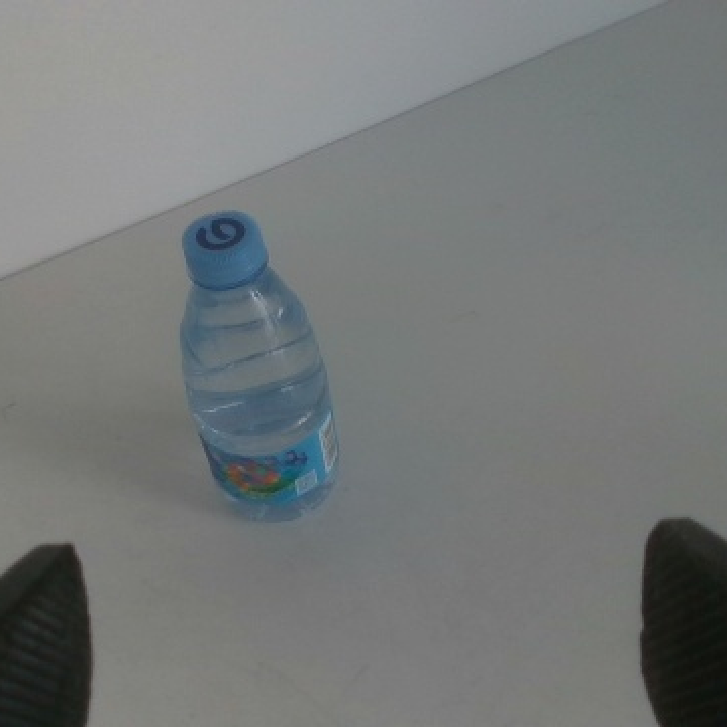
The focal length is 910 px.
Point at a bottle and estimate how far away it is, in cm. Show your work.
Pixel: (249, 346)
Opposite edges: (187, 386), (316, 346)
Size in pixels = √((316 - 187)² + (386 - 346)²) = 135 px
Physical size ≈ 5.9 cm
Distance from the camera = focal length × physical size / size in pixels = 910 × 5.9 / 135 = 39.8 cm
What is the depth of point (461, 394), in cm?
50.6
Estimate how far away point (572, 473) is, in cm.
46.0
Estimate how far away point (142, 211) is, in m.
0.64
